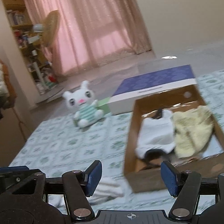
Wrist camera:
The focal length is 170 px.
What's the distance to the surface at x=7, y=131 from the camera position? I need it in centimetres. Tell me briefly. In camera coordinates, the surface at x=7, y=131 has a depth of 148.8 cm.
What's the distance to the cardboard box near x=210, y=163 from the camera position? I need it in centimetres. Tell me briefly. In camera coordinates, the cardboard box near x=210, y=163 has a depth of 25.2 cm.
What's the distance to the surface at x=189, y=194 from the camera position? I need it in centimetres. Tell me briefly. In camera coordinates, the surface at x=189, y=194 has a depth of 6.8 cm.
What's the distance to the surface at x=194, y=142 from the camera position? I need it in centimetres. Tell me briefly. In camera coordinates, the surface at x=194, y=142 has a depth of 32.4 cm.
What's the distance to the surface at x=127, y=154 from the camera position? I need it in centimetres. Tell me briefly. In camera coordinates, the surface at x=127, y=154 has a depth of 36.6 cm.
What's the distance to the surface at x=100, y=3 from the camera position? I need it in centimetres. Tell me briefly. In camera coordinates, the surface at x=100, y=3 has a depth of 186.5 cm.
